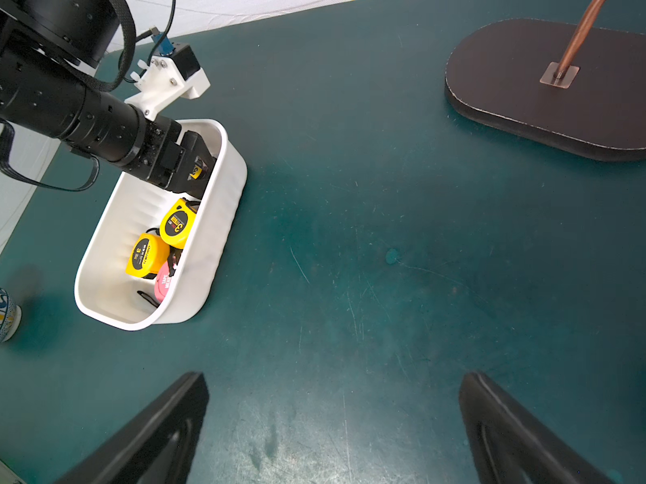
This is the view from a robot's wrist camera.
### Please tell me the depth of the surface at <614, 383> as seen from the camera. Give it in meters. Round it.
0.20 m

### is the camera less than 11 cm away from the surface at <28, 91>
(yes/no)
no

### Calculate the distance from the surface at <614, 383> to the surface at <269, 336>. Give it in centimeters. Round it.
29 cm

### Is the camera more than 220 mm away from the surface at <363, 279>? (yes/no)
yes

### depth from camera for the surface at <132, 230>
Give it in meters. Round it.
0.38 m

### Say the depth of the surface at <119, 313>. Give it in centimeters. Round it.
33 cm

